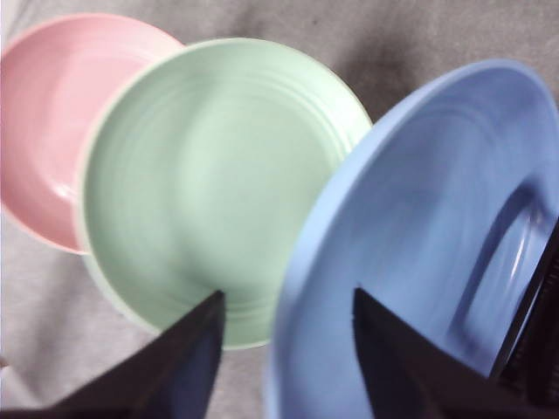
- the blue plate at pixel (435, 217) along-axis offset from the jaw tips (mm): 70
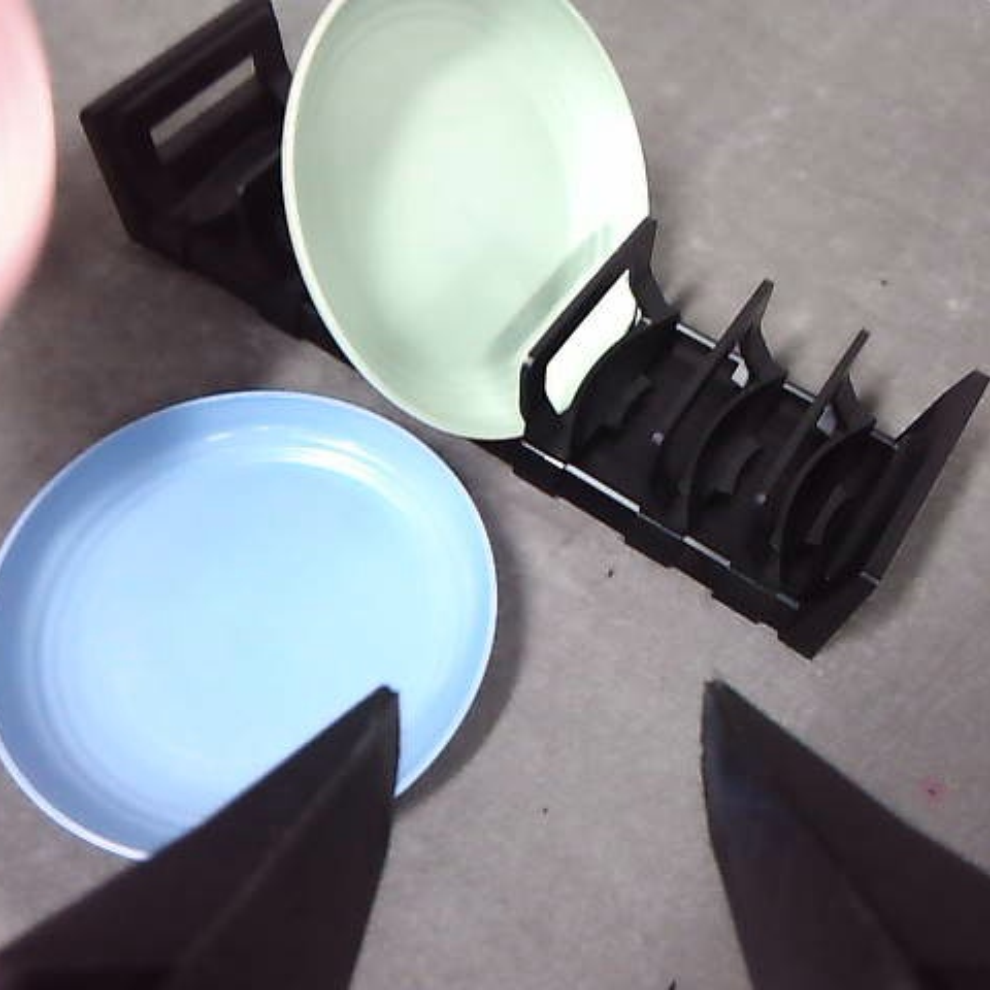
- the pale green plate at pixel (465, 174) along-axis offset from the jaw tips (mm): 342
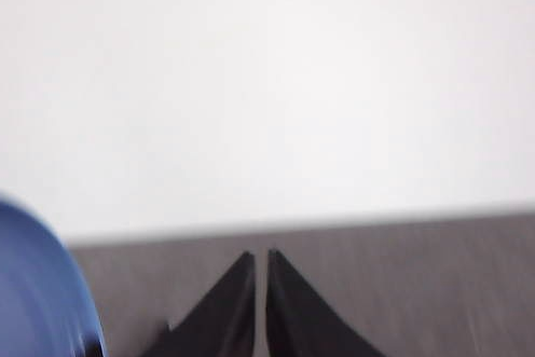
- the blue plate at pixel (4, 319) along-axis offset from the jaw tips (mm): 175
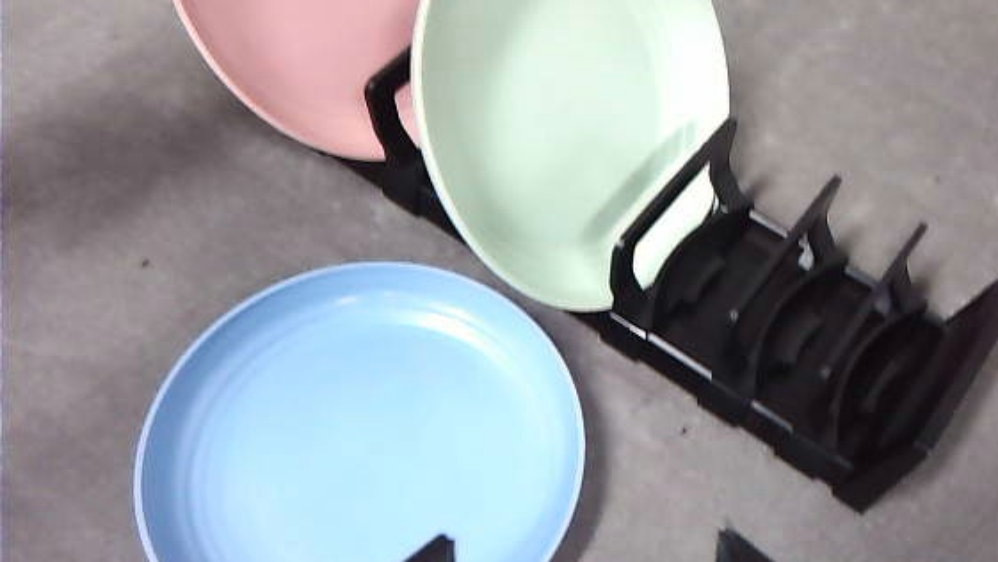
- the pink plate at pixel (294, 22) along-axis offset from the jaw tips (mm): 364
